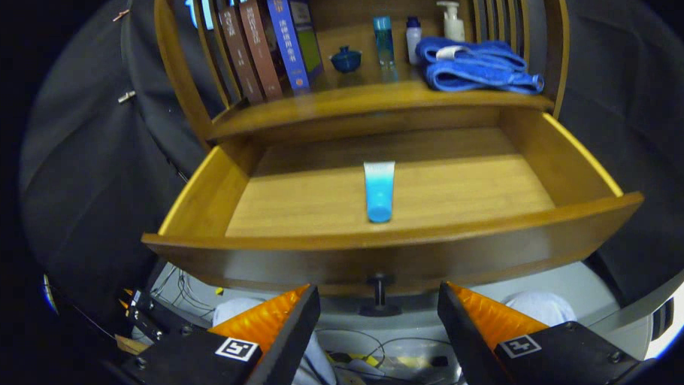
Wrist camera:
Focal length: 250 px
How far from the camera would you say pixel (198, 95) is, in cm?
33.6 cm

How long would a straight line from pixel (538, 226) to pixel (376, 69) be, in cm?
50.1 cm

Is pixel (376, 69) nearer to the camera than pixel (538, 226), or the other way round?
pixel (538, 226)

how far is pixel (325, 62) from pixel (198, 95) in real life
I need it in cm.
38.8 cm

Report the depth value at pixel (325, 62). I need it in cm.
58.7 cm

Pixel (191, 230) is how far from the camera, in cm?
28.1 cm

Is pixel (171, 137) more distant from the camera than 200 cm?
no

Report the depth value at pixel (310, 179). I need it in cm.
41.5 cm

